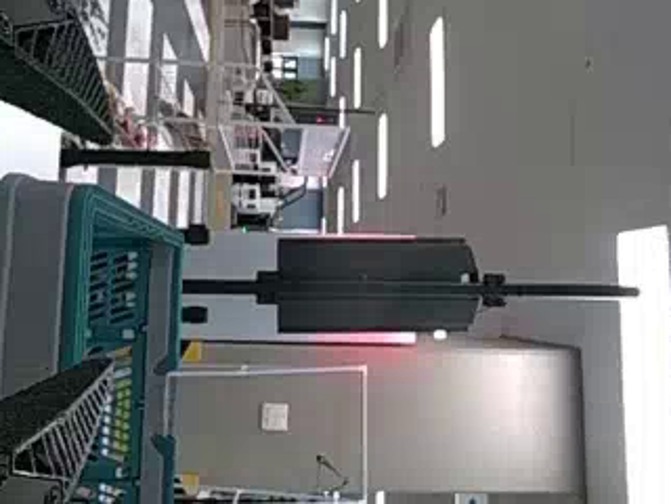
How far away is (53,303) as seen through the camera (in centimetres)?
27.6

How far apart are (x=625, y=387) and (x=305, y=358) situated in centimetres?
138.6

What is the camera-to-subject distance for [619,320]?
85.64 inches

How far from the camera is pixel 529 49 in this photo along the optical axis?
9.833 ft

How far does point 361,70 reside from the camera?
6.090 meters

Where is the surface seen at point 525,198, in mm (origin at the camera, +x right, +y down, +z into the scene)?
(1184, -338, 2981)

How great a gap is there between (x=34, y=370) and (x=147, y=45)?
156.81 inches

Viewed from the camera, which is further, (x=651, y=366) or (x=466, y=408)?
(x=466, y=408)

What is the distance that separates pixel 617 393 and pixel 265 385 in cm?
161.7

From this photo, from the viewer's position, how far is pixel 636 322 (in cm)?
199.6

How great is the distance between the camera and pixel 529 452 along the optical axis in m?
2.323

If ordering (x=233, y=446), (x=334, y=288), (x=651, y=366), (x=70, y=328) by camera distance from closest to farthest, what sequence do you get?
(x=70, y=328) → (x=334, y=288) → (x=651, y=366) → (x=233, y=446)

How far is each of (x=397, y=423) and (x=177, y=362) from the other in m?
1.911

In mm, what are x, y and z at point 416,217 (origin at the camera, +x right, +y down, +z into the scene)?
(831, -364, 4885)

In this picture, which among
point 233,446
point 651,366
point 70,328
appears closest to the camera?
point 70,328

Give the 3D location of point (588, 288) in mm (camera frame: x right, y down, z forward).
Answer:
(855, 125, 1630)

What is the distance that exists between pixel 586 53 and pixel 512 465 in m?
2.123

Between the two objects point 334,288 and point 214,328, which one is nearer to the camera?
point 334,288

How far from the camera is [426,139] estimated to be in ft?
15.595

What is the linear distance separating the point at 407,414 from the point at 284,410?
2.000 ft

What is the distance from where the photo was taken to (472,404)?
2319 mm

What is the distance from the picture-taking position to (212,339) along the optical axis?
2.217 meters

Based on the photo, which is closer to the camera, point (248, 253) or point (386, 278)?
point (386, 278)
